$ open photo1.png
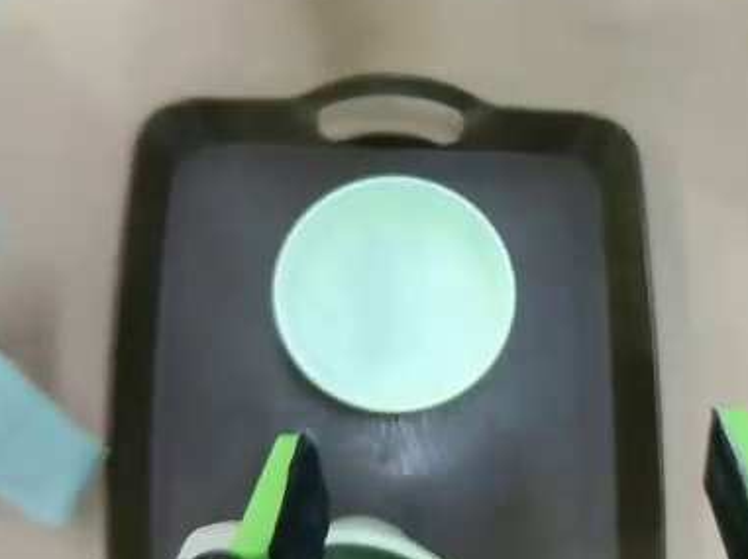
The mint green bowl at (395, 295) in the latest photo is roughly 11 centimetres across.
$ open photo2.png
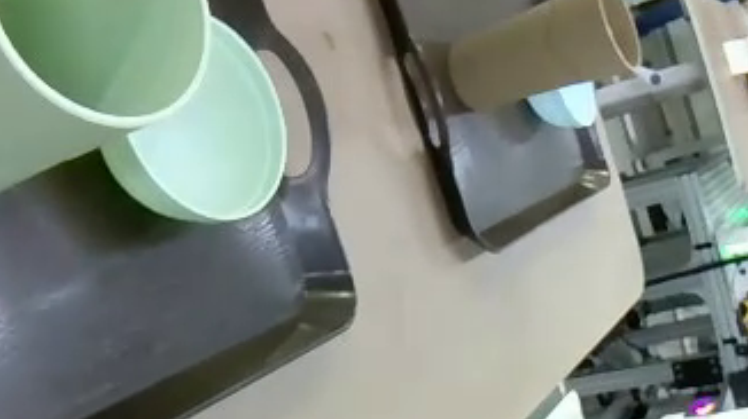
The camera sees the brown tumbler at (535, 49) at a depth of 68 centimetres.
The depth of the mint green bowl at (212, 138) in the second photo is 44 centimetres.
